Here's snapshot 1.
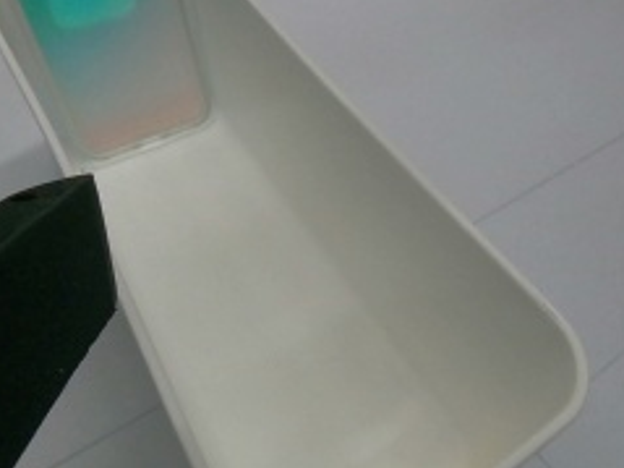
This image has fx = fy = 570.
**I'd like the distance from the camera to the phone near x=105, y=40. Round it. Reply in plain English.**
The phone near x=105, y=40 sits about 29 centimeters away.

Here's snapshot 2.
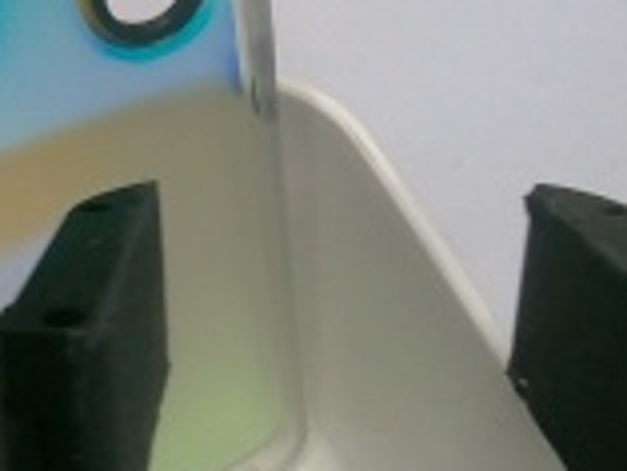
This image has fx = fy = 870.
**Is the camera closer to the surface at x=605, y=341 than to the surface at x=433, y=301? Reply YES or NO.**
YES

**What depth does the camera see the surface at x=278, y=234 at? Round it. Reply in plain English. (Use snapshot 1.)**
About 28 centimeters.

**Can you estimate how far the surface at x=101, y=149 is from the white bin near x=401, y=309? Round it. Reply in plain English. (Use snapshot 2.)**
It's about 5 centimeters.

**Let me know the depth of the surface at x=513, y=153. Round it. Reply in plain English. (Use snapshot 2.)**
About 25 centimeters from the camera.

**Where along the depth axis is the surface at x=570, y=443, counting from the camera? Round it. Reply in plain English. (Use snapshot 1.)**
Roughly 22 centimeters from the viewpoint.

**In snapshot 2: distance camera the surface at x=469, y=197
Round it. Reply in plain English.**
The surface at x=469, y=197 sits about 24 centimeters away.

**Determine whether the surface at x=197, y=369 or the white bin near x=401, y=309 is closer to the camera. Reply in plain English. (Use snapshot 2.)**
The white bin near x=401, y=309 is in front.

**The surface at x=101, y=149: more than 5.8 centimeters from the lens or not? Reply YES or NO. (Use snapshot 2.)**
YES

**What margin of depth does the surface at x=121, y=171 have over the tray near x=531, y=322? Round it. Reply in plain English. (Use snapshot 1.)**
The surface at x=121, y=171 is farther by 15 centimeters.

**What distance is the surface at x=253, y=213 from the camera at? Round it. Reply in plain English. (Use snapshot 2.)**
Close to 15 centimeters.

